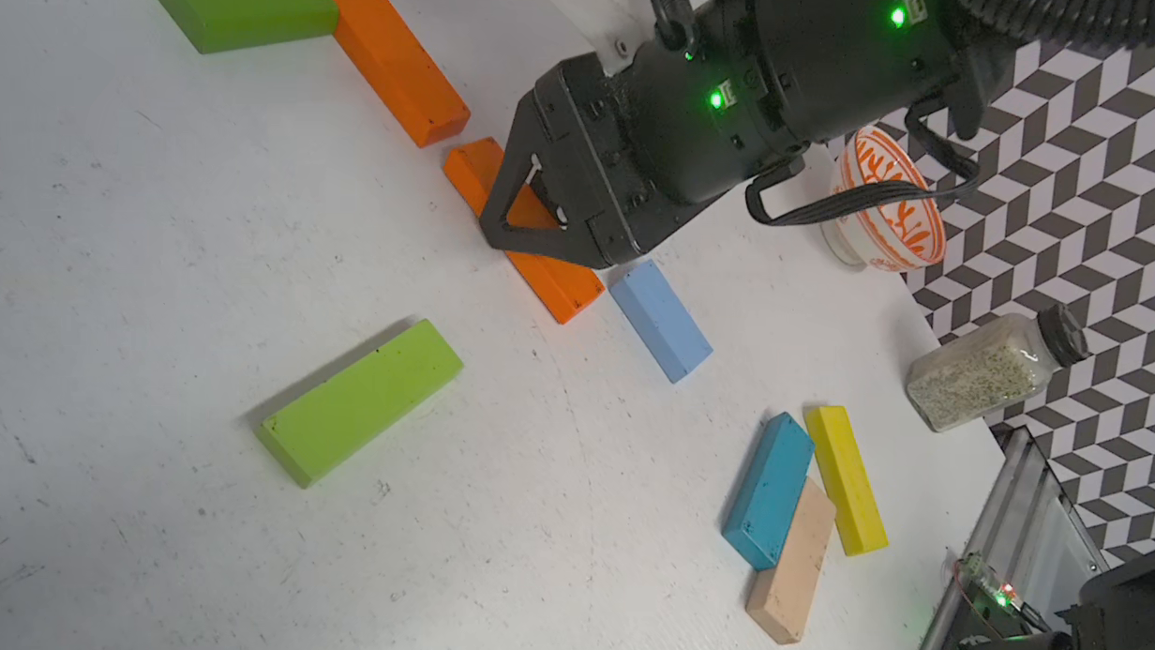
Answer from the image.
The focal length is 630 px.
the green block @ (343, 413) longest dimension - 7.6 centimeters
gripper opening for the green block @ (343, 413) - 2.5 centimeters
closer to viewer the green block @ (343, 413) vs the orange strip @ (387, 53) - the green block
